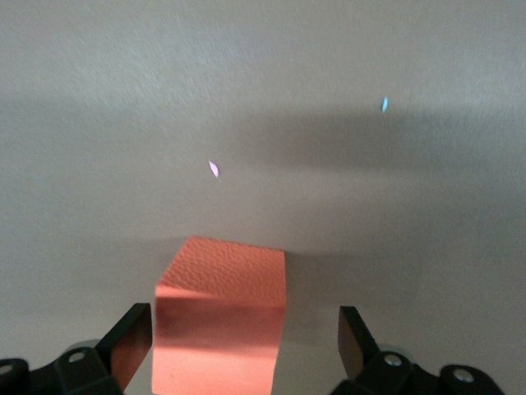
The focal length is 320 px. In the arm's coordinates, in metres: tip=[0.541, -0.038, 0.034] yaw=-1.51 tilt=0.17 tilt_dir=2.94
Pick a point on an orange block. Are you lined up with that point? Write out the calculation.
Orange block: at (219, 322)
Going straight down, the gripper lands at: (245, 321)
Gap right in the picture ≈ -0.010 m
Gap up in the picture ≈ 0.012 m
Picture right, in the arm's axes = (cos(yaw), sin(yaw)) = (cos(-1.51), sin(-1.51)) = (0.061, -0.998)
Picture up, in the arm's axes = (-sin(yaw), cos(yaw)) = (0.998, 0.061)
Move = gap right * picture right + gap up * picture up = -0.010 * (0.061, -0.998) + 0.012 * (0.998, 0.061) = (0.011, 0.011) m
New position = tip + move = (0.541, -0.038) + (0.011, 0.011) = (0.552, -0.027) m
Length of the move = sqrt(0.011^2 + 0.011^2) = 0.016 m
Lined up (within 0.02 m)? 0.016 < 0.02, so yes
